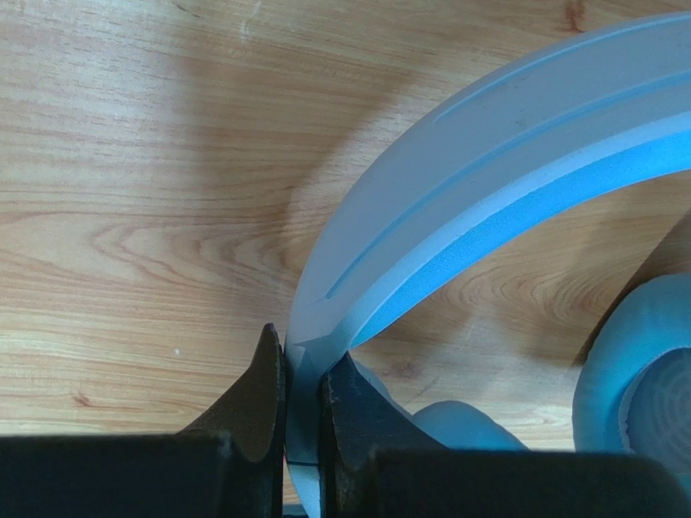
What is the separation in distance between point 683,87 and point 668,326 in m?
0.134

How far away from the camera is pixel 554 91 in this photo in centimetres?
8.5

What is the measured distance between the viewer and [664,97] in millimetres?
79

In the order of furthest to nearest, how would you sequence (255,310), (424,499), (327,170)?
(255,310) > (327,170) > (424,499)

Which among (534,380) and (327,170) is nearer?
(327,170)

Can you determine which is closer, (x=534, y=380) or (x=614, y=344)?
(x=614, y=344)

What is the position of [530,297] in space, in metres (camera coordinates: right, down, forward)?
(0.072, 0.015, 0.205)

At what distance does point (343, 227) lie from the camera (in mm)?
103

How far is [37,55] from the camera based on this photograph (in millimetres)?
115

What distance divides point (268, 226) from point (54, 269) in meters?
0.068

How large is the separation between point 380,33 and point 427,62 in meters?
0.016

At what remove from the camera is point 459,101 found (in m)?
0.096

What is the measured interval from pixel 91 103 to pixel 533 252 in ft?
0.498

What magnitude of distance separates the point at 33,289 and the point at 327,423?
0.122m

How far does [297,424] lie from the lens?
80mm

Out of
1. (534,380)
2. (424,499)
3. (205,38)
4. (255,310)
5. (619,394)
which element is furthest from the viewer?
(534,380)

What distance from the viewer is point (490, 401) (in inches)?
9.76

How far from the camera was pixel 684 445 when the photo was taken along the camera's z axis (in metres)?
0.181

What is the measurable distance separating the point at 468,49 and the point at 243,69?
5.9 centimetres

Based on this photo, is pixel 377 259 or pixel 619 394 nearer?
pixel 377 259

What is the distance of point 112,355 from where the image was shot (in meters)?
0.180

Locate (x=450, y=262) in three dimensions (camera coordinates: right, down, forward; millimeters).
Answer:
(25, 1, 124)

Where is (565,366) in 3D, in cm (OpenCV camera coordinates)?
(10.2, 5.0, 24.1)
